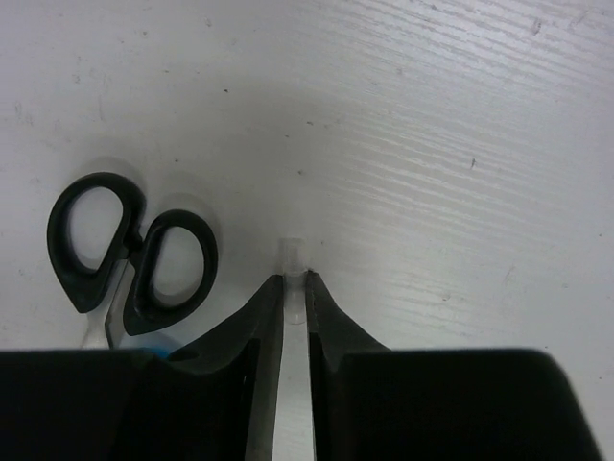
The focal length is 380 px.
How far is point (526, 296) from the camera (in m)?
0.147
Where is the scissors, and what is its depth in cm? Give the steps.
Position in the image: (135, 314)
Edges: (95, 173), (169, 326)
Apparent span = sqrt((169 - 95)^2 + (326 - 173)^2) = 170 px
Actual span ≈ 6.5 cm
Distance from the camera = focal length * actual span / apparent span = 380 * 6.5 / 170 = 14.5 cm
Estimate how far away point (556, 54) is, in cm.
11.7
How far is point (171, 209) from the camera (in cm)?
13.7
